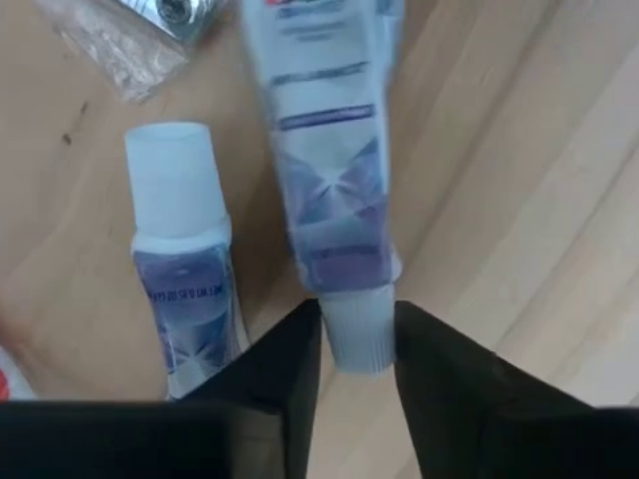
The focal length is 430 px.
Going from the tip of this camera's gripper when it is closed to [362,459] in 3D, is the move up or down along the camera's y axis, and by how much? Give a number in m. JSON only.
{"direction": "down", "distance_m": 0.048}

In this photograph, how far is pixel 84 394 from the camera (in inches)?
4.56

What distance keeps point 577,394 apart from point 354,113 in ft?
0.370

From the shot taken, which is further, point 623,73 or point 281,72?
point 623,73

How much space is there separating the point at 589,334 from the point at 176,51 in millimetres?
132

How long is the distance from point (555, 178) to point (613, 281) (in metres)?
0.037

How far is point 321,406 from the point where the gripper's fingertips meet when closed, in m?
0.033

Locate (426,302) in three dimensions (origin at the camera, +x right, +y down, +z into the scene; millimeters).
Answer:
(29, 17, 115)

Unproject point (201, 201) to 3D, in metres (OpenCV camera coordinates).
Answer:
(-0.022, -0.007, 0.081)

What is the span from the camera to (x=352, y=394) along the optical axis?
0.122 m

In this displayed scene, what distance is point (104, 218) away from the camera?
0.103 metres

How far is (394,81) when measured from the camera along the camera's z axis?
9.7cm

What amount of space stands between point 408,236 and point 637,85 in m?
0.065

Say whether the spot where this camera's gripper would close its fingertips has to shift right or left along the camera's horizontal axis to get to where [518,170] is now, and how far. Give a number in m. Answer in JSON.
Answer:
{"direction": "right", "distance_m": 0.037}

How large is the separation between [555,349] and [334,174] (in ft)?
0.297

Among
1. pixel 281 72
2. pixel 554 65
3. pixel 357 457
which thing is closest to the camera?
pixel 281 72

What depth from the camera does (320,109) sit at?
78 mm

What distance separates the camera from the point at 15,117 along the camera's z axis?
9.5 cm

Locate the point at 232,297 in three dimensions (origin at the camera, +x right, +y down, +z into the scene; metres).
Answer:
(-0.018, 0.012, 0.090)

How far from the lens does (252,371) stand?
0.067 m

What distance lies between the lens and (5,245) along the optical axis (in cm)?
10.3

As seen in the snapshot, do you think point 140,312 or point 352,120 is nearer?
point 352,120

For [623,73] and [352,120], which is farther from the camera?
[623,73]

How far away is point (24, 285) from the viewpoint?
0.106 metres

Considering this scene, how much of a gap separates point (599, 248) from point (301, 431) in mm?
94

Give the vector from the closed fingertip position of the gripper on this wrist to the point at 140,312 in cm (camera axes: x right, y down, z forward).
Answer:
(-5.8, -0.1, 0.2)

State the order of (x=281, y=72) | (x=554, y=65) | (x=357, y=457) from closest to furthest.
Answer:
(x=281, y=72) < (x=554, y=65) < (x=357, y=457)
